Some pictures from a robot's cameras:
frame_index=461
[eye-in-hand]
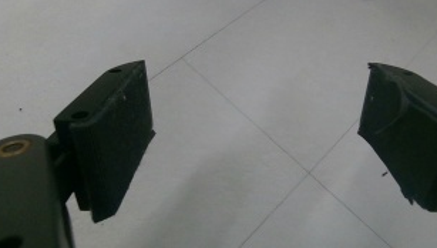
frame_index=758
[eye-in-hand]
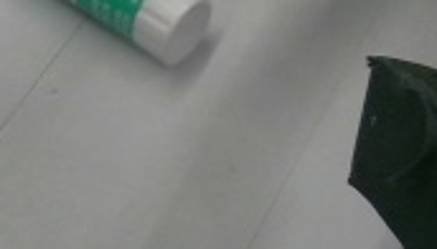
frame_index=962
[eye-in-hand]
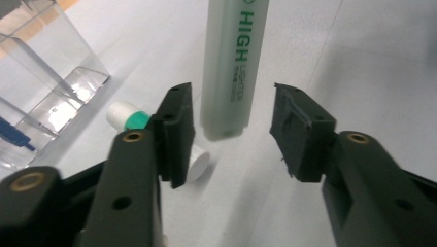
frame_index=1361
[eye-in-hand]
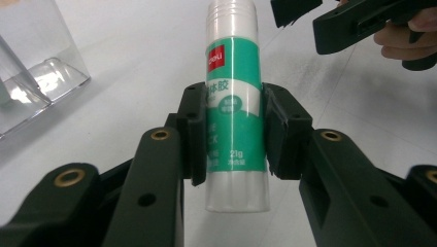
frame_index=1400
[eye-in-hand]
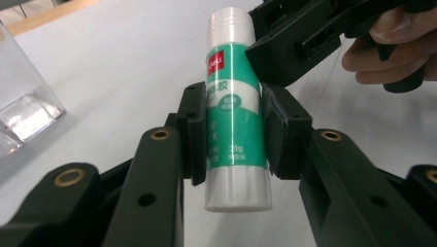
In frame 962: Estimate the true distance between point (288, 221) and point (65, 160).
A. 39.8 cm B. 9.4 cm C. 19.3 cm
C. 19.3 cm
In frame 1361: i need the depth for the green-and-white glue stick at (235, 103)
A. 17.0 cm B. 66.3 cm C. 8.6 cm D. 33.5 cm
C. 8.6 cm
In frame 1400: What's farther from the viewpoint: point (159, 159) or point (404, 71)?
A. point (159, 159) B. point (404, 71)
B. point (404, 71)
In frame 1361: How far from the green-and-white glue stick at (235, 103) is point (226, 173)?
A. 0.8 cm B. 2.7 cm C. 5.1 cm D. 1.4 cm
B. 2.7 cm
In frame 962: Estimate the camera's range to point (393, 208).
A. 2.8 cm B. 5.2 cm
B. 5.2 cm
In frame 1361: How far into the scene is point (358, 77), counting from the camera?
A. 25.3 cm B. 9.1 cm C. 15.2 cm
A. 25.3 cm
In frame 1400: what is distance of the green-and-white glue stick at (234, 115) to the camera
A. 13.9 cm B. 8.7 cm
B. 8.7 cm
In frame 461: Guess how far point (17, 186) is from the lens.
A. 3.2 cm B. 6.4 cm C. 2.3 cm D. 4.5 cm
B. 6.4 cm
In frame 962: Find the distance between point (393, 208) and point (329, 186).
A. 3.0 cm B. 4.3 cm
A. 3.0 cm
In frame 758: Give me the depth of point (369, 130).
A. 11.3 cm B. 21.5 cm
A. 11.3 cm
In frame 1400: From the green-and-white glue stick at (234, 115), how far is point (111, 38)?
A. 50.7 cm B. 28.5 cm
B. 28.5 cm
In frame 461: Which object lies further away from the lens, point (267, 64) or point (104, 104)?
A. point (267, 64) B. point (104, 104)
A. point (267, 64)
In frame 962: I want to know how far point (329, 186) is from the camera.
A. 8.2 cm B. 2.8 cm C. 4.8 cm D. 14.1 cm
A. 8.2 cm
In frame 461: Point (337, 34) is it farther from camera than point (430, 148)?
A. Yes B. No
A. Yes
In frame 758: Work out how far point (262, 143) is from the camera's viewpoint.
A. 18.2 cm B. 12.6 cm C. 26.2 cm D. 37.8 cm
A. 18.2 cm
